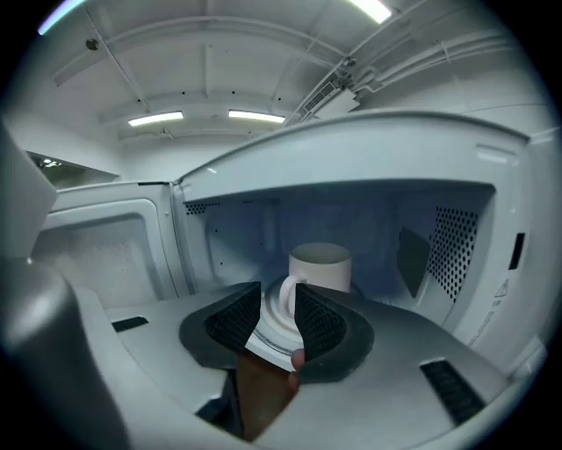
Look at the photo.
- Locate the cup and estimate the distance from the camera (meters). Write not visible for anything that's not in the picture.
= 321,269, 0.14 m
